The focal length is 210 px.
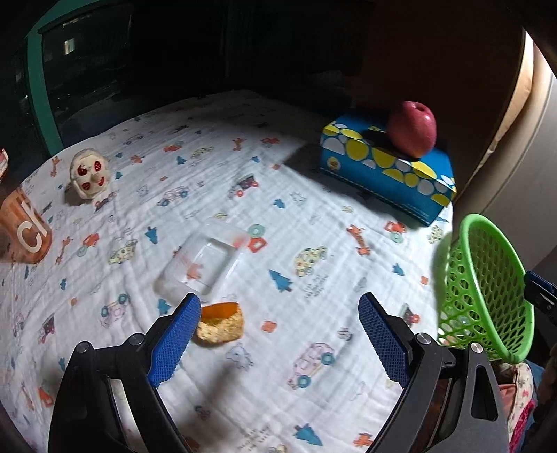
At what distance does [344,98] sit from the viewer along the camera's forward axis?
479 millimetres

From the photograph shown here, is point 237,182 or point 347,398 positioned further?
point 237,182

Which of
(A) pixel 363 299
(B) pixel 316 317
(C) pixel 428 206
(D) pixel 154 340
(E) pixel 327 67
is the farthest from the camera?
(E) pixel 327 67

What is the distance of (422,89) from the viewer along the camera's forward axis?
0.855ft

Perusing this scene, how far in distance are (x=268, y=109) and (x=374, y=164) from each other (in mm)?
392

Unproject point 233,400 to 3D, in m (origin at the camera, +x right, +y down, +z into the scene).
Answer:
(-0.039, 0.145, 0.147)

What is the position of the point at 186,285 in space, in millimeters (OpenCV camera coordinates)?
(-99, 52, 211)

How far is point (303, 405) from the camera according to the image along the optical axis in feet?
0.486

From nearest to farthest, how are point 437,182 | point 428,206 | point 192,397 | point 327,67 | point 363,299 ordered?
1. point 363,299
2. point 192,397
3. point 437,182
4. point 428,206
5. point 327,67

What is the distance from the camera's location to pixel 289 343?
186mm

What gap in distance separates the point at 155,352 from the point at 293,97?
0.711 metres

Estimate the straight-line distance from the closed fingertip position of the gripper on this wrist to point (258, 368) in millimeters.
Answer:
95

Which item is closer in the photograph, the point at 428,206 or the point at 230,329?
the point at 230,329

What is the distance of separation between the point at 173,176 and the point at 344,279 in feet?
0.992

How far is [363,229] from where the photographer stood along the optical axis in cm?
28.0

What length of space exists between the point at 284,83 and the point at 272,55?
4.53 inches

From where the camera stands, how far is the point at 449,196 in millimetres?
231

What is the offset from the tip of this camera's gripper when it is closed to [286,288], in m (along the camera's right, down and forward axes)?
(0.009, 0.020, 0.091)

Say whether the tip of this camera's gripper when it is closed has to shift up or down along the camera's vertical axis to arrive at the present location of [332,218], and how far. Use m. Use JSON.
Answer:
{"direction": "up", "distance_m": 0.060}

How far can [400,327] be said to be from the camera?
78mm

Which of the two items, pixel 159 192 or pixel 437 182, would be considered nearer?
pixel 437 182

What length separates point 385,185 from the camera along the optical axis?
292 mm

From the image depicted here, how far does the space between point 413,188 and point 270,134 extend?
11.94 inches

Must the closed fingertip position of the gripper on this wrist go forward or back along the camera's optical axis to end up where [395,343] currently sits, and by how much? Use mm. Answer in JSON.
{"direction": "back", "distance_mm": 60}

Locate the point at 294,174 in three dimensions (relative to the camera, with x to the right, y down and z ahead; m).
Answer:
(0.027, -0.103, 0.340)

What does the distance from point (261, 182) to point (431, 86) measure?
0.375 m

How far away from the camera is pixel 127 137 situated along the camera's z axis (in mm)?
393
